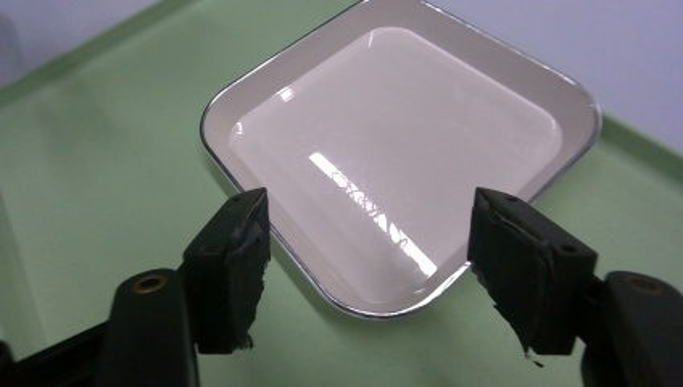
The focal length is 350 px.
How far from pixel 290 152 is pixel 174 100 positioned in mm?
92

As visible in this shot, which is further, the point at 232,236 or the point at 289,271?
the point at 289,271

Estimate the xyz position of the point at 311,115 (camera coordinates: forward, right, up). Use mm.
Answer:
(197, -16, 44)

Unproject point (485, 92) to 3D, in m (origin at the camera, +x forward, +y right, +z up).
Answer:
(0.188, 0.078, 0.055)

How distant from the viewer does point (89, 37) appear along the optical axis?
264mm

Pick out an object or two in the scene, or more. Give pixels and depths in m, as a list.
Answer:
- dish [393,152]: 0.178 m

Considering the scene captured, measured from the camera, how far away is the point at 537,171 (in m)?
0.162

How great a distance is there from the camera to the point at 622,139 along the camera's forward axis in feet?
0.516

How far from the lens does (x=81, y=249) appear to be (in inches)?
6.94

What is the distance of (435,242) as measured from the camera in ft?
0.501

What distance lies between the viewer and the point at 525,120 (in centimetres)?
17.5

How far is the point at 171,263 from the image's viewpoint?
0.166 m

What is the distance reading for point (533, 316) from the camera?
0.235 feet

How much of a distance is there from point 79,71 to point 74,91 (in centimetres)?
1.8

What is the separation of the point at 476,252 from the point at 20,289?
20.5 centimetres

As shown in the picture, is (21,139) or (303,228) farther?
(21,139)

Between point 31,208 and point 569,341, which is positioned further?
point 31,208

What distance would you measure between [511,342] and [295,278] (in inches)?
3.51
